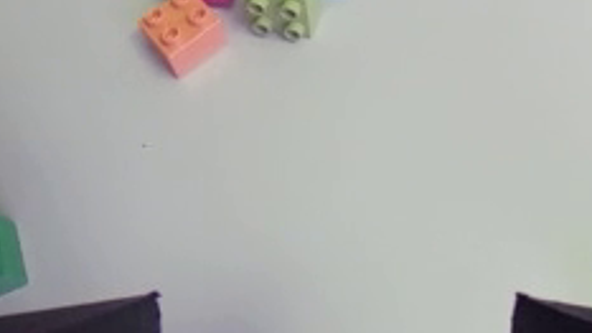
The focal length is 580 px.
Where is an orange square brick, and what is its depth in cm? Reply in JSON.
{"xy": [181, 26], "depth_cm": 26.0}
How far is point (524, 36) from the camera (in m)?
0.273
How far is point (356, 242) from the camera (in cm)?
23.3
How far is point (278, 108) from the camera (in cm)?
26.1
